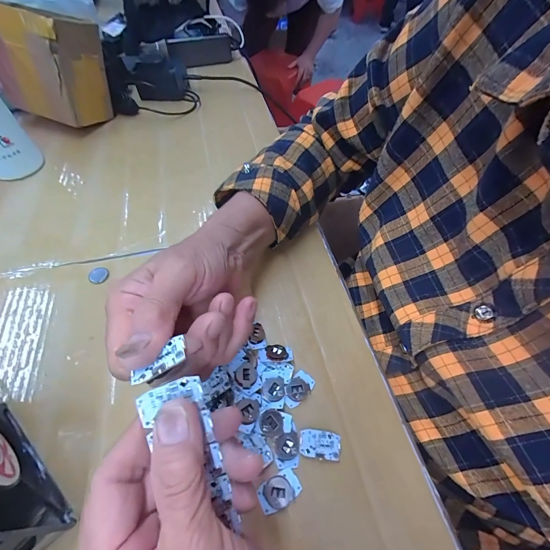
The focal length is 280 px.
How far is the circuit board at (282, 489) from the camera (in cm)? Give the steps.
Edge pixels: (260, 505), (298, 479)
Actual span ~ 3.2 cm
Span in pixels = sqrt((298 - 260)**2 + (505 - 479)**2) = 46 px
Depth = focal length * actual span / span in pixels = 280 * 3.2 / 46 = 19.5 cm
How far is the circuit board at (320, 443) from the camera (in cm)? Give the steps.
Edge pixels: (299, 444), (341, 444)
Actual span ~ 3.1 cm
Span in pixels = 341 - 299 = 42 px
Depth = focal length * actual span / span in pixels = 280 * 3.1 / 42 = 20.7 cm
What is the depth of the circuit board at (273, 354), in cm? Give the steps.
Edge pixels: (258, 353), (293, 353)
Actual span ~ 3.1 cm
Span in pixels = 293 - 258 = 35 px
Depth = focal length * actual span / span in pixels = 280 * 3.1 / 35 = 24.8 cm
